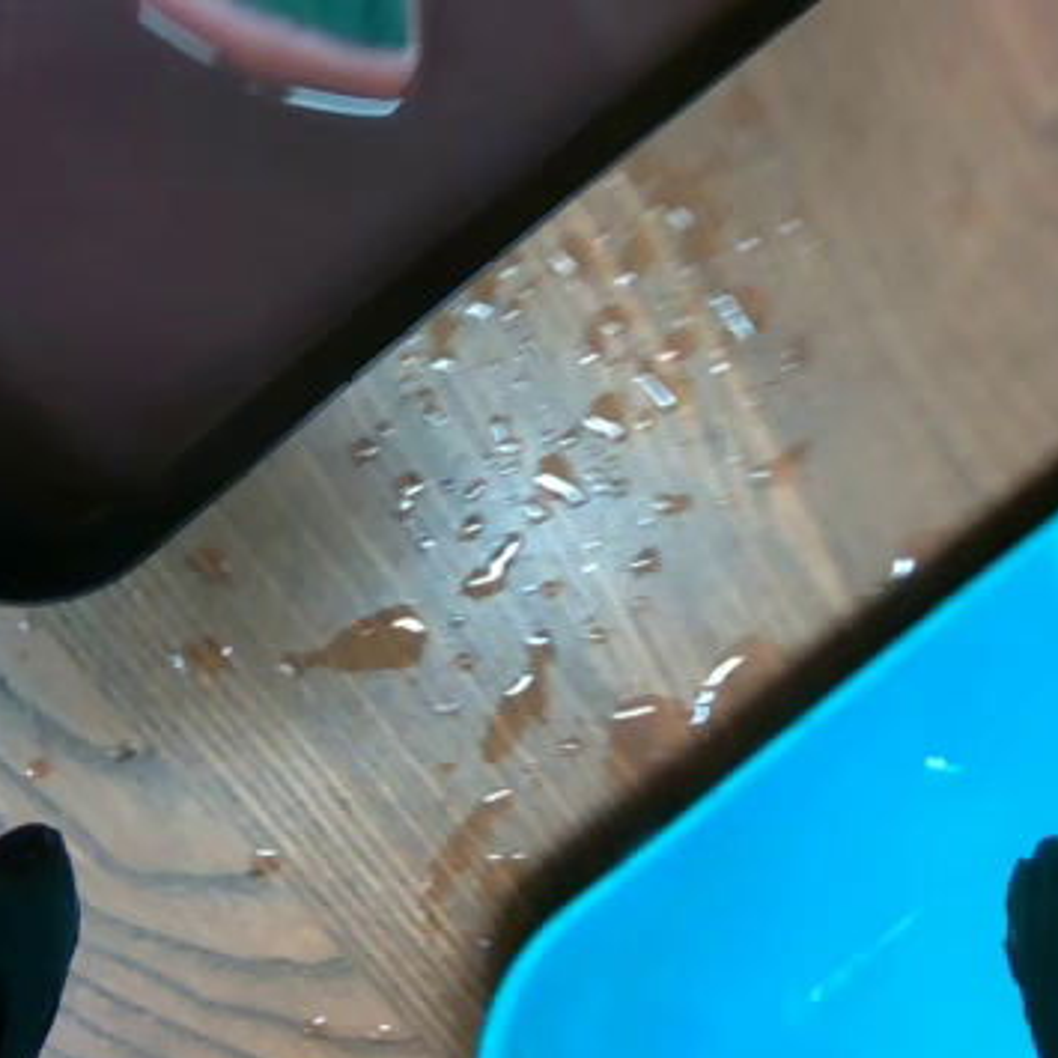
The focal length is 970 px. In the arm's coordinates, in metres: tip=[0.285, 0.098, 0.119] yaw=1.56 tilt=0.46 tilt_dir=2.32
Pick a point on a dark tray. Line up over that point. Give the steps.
Dark tray: pixel (1, 549)
Where the gripper would land: (343, 608)
Gap right in the picture: about -0.065 m
Gap up in the picture: about 0.018 m
Picture right, in the arm's axes = (cos(yaw), sin(yaw)) = (cos(1.56), sin(1.56)) = (0.011, 1.000)
Picture up, in the arm's axes = (-sin(yaw), cos(yaw)) = (-1.000, 0.011)
Move = gap right * picture right + gap up * picture up = -0.065 * (0.011, 1.000) + 0.018 * (-1.000, 0.011) = (-0.019, -0.065) m
Goal = tip + move = (0.285, 0.098) + (-0.019, -0.065) = (0.266, 0.033) m
Length of the move = sqrt((-0.019)^2 + (-0.065)^2) = 0.068 m
Lined up before the move (within 0.02 m)? 0.068 >= 0.02, so no
